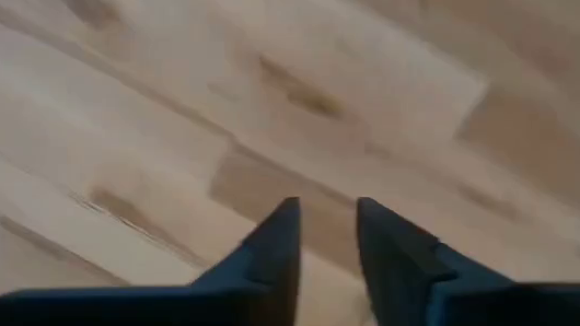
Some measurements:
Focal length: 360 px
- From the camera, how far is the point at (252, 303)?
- Close to 3.8 centimeters.
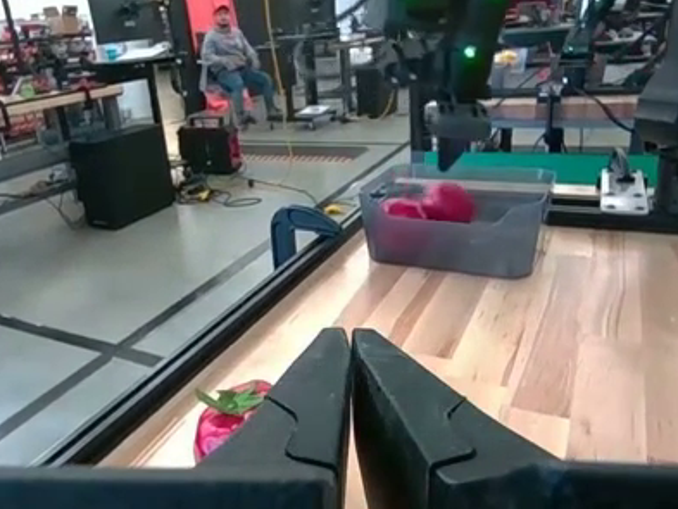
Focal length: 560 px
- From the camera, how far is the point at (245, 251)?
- Close to 314.9 centimeters.
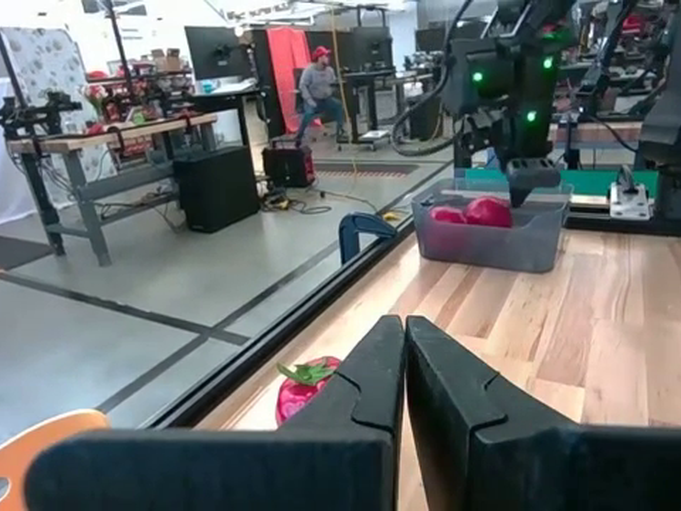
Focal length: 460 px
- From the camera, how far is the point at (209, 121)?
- Close to 373.6 centimeters.
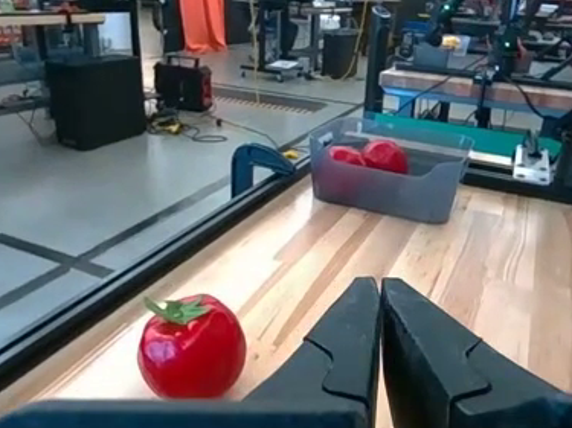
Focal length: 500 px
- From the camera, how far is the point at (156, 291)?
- Close to 44.3 centimeters.
